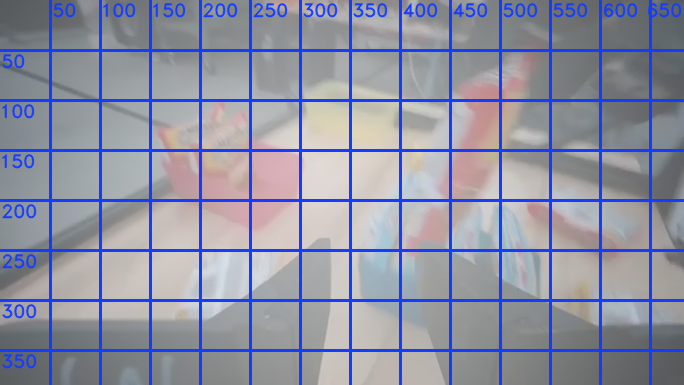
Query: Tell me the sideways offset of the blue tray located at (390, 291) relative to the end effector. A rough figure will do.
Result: 37 millimeters right
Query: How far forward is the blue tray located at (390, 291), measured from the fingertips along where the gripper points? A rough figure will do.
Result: 206 millimeters
